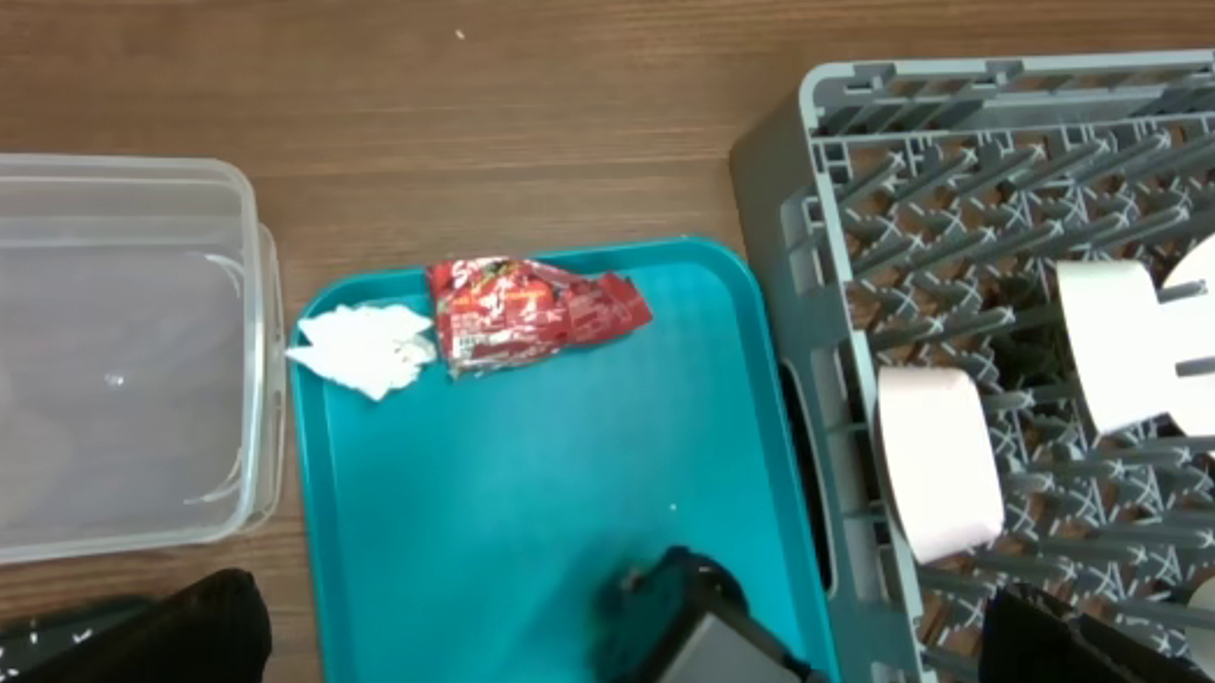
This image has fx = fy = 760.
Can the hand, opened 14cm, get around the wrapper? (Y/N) Y
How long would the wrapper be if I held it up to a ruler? 13cm
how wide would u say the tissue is 7cm
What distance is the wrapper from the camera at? 47cm
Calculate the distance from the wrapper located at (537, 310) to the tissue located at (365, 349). 11cm
